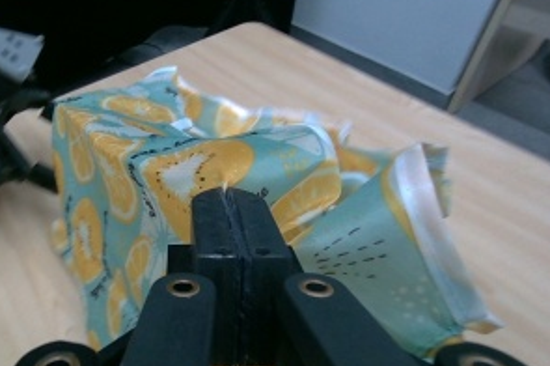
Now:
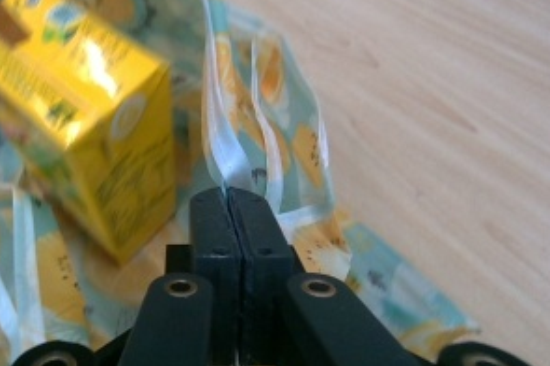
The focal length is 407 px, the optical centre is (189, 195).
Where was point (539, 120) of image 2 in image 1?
[545, 287]
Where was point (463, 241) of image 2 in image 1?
out of view
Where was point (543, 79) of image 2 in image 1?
[546, 253]
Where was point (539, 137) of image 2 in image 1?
[546, 301]
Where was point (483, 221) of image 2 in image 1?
out of view
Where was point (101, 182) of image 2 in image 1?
hidden
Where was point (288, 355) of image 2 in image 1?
on the gripper
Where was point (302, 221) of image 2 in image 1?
hidden
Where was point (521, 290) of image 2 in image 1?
out of view
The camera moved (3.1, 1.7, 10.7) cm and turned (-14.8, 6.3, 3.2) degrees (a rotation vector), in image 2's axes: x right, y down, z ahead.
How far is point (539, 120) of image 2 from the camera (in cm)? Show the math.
Same point in image 1: (545, 287)
Lens distortion: small
With the camera's turn undone = (545, 287) rotated by (14.8, -6.3, -3.2) degrees = (469, 160)
Parallax in x = 469 - 539 = -70 px
Pixels from centre = 469 - 189 = 280 px
Depth = (focal length * move right - pixels from centre * move ahead) / parallax = (407 * 3.1 - 280 * 10.7) / (-70) = (1261.7 - 2996) / (-70) = -1734.3 / (-70) = 24.8 cm
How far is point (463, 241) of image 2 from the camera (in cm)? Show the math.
Same point in image 1: out of view, so can't triangulate
Depth by eye: about 20.8 cm
